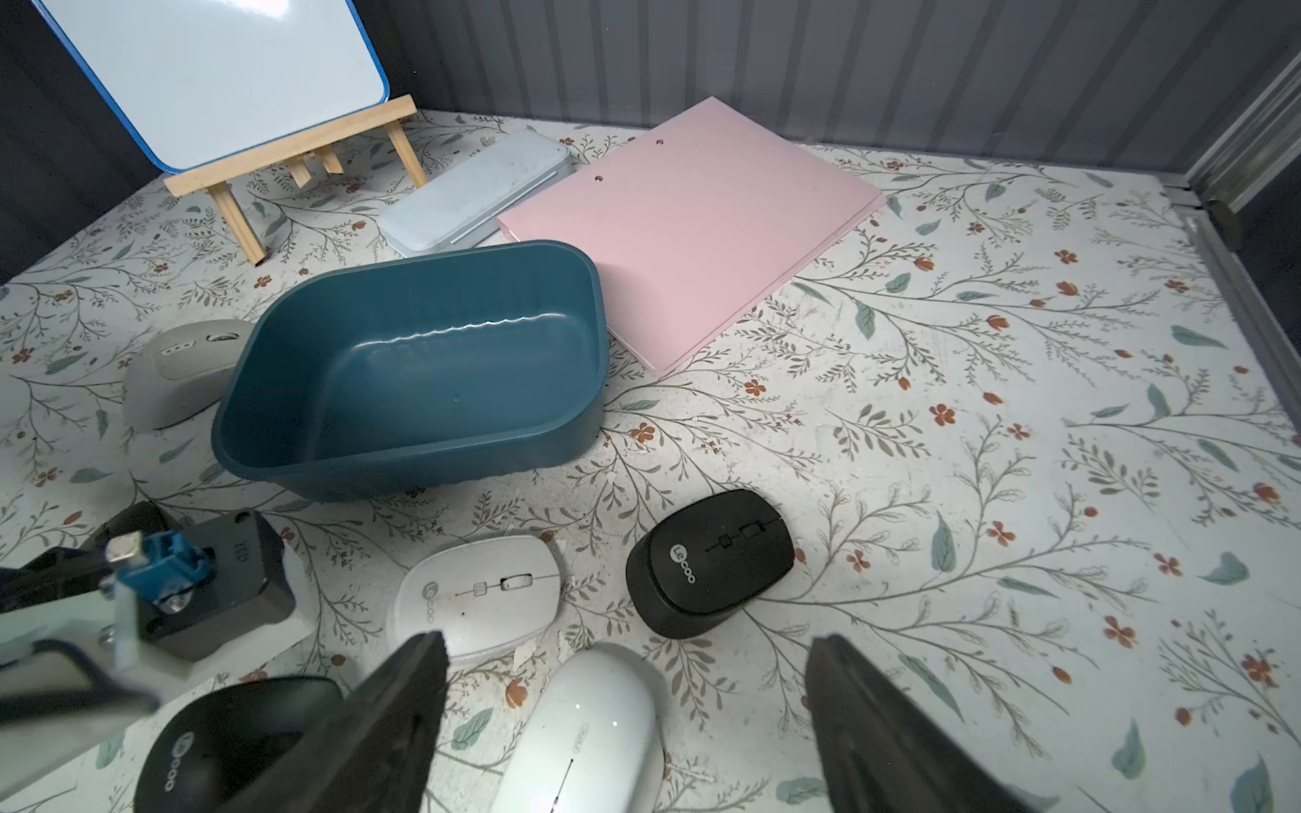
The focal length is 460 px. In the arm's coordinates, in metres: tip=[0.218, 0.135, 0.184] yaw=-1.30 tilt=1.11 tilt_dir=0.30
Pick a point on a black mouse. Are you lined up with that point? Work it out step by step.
Black mouse: pixel (715, 554)
Where the gripper would land if it went straight down: (656, 720)
Gap right in the picture: about 0.035 m
Gap up in the picture: about 0.070 m
Picture right, in the arm's axes = (cos(yaw), sin(yaw)) = (cos(-1.30), sin(-1.30)) = (0.267, -0.964)
Picture up, in the arm's axes = (-sin(yaw), cos(yaw)) = (0.964, 0.267)
Move = gap right * picture right + gap up * picture up = 0.035 * (0.267, -0.964) + 0.070 * (0.964, 0.267) = (0.077, -0.015) m
Target = tip + move = (0.218, 0.135) + (0.077, -0.015) = (0.295, 0.120) m
Distance to move = sqrt(0.077^2 + (-0.015)^2) = 0.078 m
Lined up (within 0.02 m)? 0.078 >= 0.02, so no
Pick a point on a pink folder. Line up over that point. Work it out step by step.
Pink folder: pixel (707, 210)
Where the gripper would land if it went straight down: (656, 720)
Gap right in the picture: about 0.061 m
Gap up in the picture: about 0.392 m
Picture right, in the arm's axes = (cos(yaw), sin(yaw)) = (cos(-1.30), sin(-1.30)) = (0.267, -0.964)
Picture up, in the arm's axes = (-sin(yaw), cos(yaw)) = (0.964, 0.267)
Move = gap right * picture right + gap up * picture up = 0.061 * (0.267, -0.964) + 0.392 * (0.964, 0.267) = (0.394, 0.046) m
Target = tip + move = (0.218, 0.135) + (0.394, 0.046) = (0.612, 0.181) m
Distance to move = sqrt(0.394^2 + 0.046^2) = 0.397 m
Already lined up (within 0.02 m)? 0.397 >= 0.02, so no
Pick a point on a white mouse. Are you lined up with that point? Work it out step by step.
White mouse: pixel (178, 374)
Where the gripper would land if it went straight down: (656, 720)
Gap right in the picture: about -0.355 m
Gap up in the picture: about 0.202 m
Picture right, in the arm's axes = (cos(yaw), sin(yaw)) = (cos(-1.30), sin(-1.30)) = (0.267, -0.964)
Picture up, in the arm's axes = (-sin(yaw), cos(yaw)) = (0.964, 0.267)
Move = gap right * picture right + gap up * picture up = -0.355 * (0.267, -0.964) + 0.202 * (0.964, 0.267) = (0.100, 0.396) m
Target = tip + move = (0.218, 0.135) + (0.100, 0.396) = (0.318, 0.531) m
Distance to move = sqrt(0.100^2 + 0.396^2) = 0.408 m
Lined up (within 0.02 m)? 0.408 >= 0.02, so no
